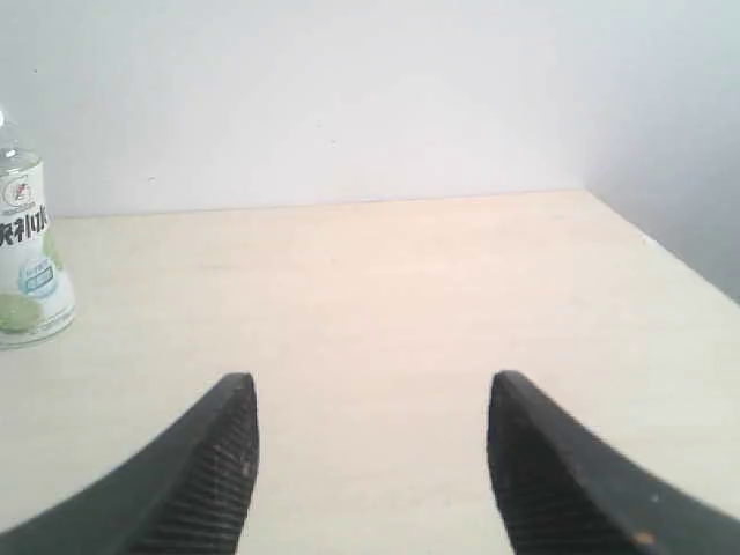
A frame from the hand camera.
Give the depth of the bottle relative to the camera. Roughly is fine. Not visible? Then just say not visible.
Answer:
~43 cm.
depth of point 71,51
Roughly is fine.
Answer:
~58 cm.
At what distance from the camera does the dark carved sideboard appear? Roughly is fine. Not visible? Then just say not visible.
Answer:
not visible
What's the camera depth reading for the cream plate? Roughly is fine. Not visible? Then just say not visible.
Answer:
not visible
